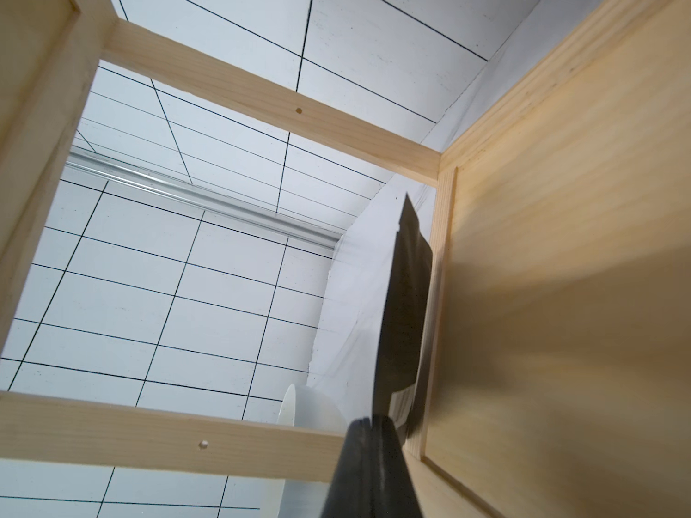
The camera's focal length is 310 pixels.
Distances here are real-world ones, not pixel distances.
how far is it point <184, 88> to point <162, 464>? about 16.6 cm
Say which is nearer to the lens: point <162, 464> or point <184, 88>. point <162, 464>
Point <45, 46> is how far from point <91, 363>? about 57.1 cm
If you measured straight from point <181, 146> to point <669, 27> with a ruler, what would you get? about 55.8 cm
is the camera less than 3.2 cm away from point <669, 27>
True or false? false
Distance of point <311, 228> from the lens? about 68.0 cm
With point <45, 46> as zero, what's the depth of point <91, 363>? about 42.1 cm
